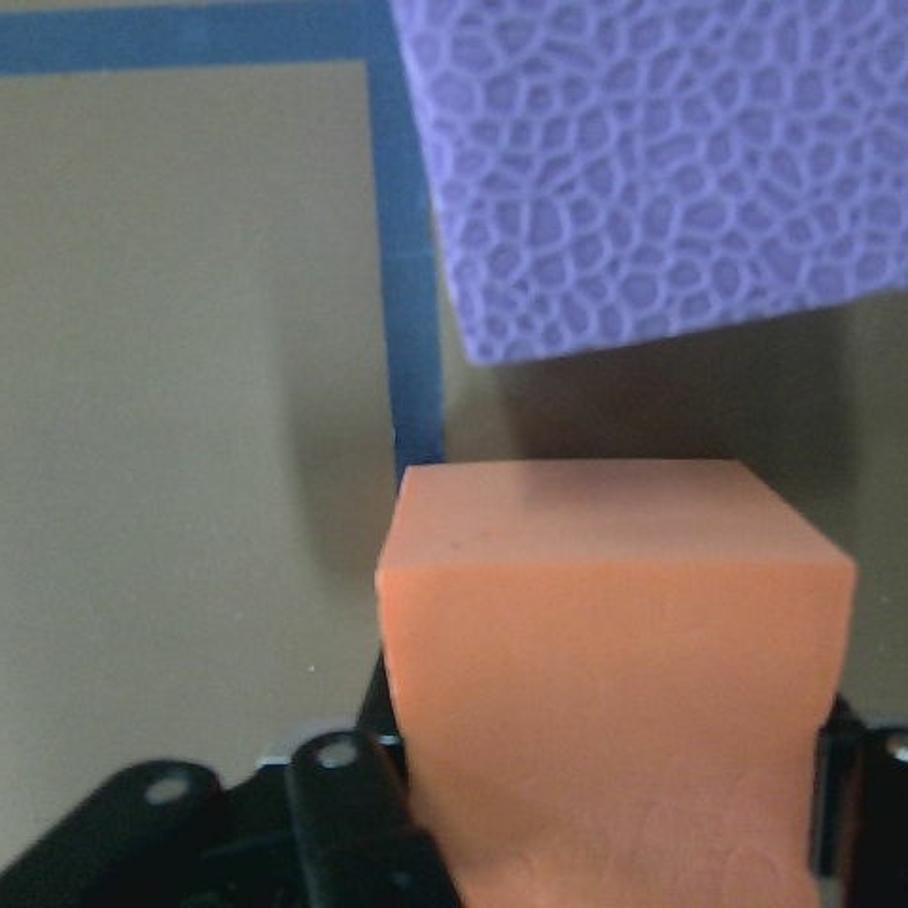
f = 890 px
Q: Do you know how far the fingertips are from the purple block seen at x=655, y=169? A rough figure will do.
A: about 4in
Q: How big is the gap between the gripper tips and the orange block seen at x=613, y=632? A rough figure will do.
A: about 2in
